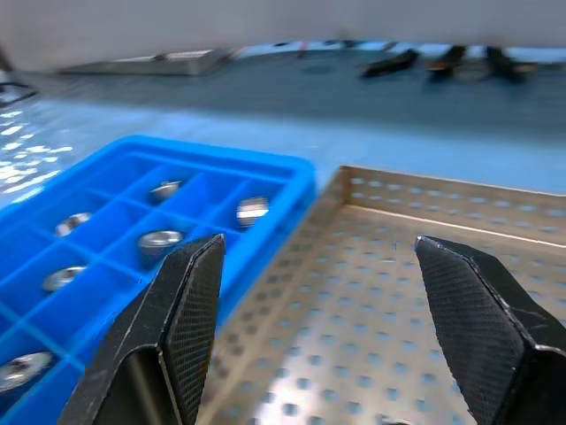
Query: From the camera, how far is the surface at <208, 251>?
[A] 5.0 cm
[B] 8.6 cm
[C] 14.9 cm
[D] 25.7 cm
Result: [B]
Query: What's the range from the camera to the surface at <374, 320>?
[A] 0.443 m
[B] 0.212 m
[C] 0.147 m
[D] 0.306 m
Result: [B]
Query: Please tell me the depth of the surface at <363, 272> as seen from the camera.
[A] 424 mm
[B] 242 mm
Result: [B]
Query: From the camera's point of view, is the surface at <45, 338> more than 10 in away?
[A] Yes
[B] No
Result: [B]
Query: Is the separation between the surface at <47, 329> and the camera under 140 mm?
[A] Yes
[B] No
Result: [B]
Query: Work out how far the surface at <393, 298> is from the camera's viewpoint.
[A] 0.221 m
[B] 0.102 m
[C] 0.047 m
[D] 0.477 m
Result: [A]
